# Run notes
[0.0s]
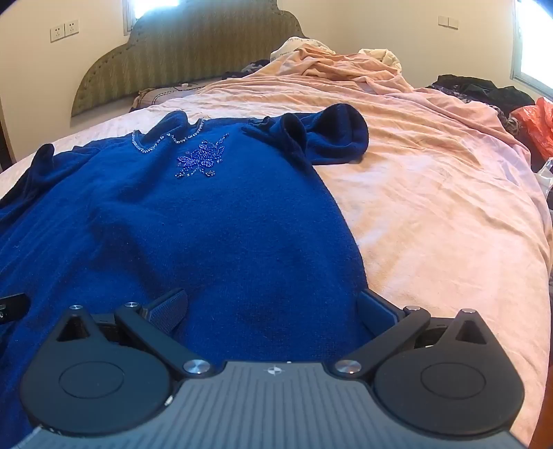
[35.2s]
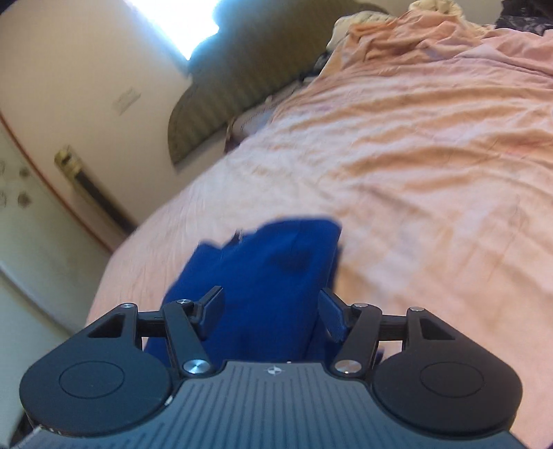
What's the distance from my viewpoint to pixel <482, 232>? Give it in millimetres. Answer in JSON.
{"estimate_mm": 160}

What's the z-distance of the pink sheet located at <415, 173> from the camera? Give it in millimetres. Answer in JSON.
{"estimate_mm": 253}

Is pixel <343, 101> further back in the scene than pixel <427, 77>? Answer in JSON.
{"estimate": true}

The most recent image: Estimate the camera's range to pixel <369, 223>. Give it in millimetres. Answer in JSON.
{"estimate_mm": 248}

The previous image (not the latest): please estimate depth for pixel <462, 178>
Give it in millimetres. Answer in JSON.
{"estimate_mm": 267}

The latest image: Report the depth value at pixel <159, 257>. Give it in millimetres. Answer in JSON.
{"estimate_mm": 486}

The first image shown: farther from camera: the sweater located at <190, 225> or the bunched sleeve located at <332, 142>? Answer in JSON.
{"estimate": "bunched sleeve"}

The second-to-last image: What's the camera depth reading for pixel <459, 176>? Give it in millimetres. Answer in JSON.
{"estimate_mm": 270}

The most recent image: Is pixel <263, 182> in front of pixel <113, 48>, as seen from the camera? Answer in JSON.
{"estimate": true}

